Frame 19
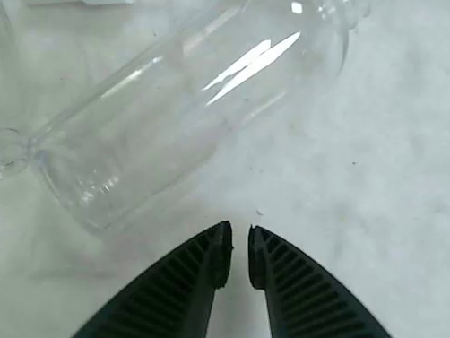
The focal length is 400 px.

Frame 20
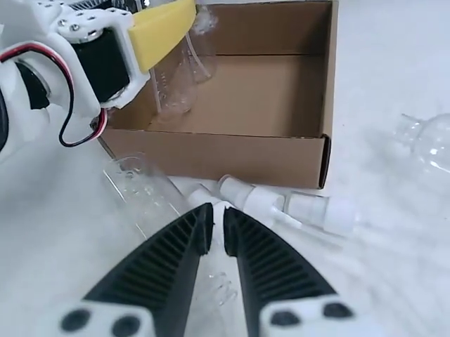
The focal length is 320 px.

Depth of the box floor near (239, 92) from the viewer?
35.5 cm
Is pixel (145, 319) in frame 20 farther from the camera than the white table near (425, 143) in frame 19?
nope
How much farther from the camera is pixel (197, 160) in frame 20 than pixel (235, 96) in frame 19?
7.8 cm
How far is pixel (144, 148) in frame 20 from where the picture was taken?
26.8 cm
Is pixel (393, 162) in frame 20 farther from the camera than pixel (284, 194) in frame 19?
yep
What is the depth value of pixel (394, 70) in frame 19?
19.0 cm
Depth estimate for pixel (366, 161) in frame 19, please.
18.5 cm
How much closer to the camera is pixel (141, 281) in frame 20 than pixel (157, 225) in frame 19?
9.9 cm
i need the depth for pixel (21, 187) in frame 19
19.4 cm
